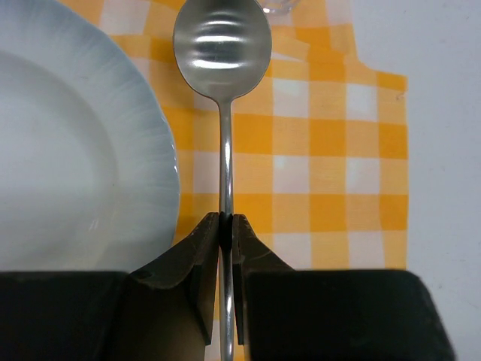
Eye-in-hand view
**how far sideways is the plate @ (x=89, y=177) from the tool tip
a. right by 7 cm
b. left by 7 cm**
b

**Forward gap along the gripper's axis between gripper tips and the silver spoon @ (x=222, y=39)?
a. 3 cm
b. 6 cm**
b

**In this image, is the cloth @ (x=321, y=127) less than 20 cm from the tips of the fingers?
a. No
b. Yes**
b

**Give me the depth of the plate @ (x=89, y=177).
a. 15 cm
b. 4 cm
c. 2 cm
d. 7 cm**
a

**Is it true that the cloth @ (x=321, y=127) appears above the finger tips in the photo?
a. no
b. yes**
b

